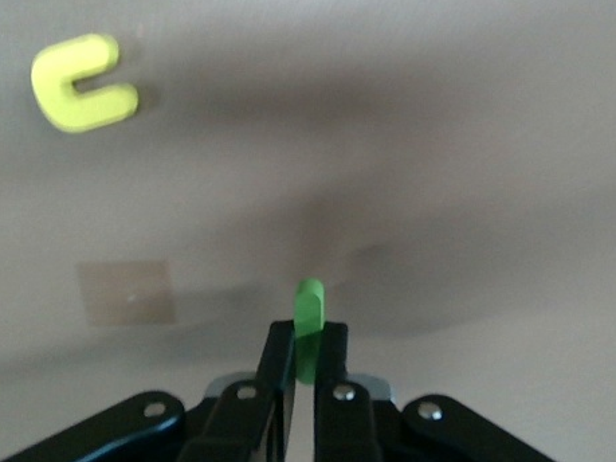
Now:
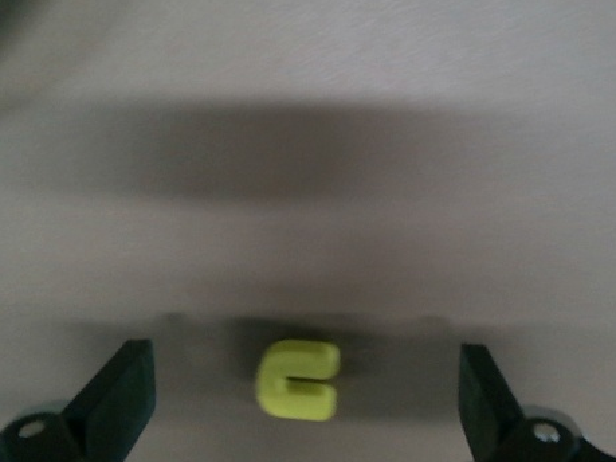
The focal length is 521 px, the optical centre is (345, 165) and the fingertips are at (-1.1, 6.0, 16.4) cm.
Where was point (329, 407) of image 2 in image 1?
[129, 103]
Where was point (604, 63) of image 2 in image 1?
out of view
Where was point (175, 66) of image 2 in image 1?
out of view
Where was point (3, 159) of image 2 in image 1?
out of view
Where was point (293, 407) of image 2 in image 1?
[85, 112]
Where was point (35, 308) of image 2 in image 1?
out of view
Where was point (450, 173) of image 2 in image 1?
out of view
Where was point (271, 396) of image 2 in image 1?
[58, 107]
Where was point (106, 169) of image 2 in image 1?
out of view
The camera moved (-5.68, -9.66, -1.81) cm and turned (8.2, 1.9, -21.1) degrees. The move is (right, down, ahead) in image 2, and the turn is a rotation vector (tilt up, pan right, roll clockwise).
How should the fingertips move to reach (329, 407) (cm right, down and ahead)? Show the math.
In image 1: (129, 103)
Lens distortion: small
With the camera's turn undone = (129, 103) rotated by (-8.2, -1.9, 21.1) degrees = (136, 100)
Disparity in y = 100 - 407 = -307 px
Pixels from centre = 100 - 165 = -65 px
Depth = (focal length * move down - pixels from centre * move ahead) / disparity = (521 * (-9.66) - (-65) * (-1.81)) / (-307) = (-5032.86 - 117.65) / (-307) = -5150.51 / (-307) = 16.8 cm
Right of the camera = (x - centre x) * depth / focal length = (329 - 345) * 16.8 / 521 = -0.5 cm
Down from the camera = (y - centre y) * depth / focal length = (407 - 165) * 16.8 / 521 = 7.8 cm
From the fingertips = (right, down, depth) - fingertips = (-0.5, 7.8, 16.8) - (-1.1, 6.0, 16.4) = (0.6, 1.8, 0.4) cm
Is that point where the fingertips would close? no
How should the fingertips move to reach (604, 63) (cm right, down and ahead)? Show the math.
In image 1: out of view, so can't triangulate
Estimated depth ~ 15.7 cm
Right of the camera = (x - centre x) * depth / focal length = (604 - 345) * 15.7 / 521 = 7.8 cm
Down from the camera = (y - centre y) * depth / focal length = (63 - 165) * 15.7 / 521 = -3.1 cm
From the fingertips = (right, down, depth) - fingertips = (7.8, -3.1, 15.7) - (-1.1, 6.0, 16.4) = (8.9, -9.1, -0.7) cm
Is that point where the fingertips would close? no
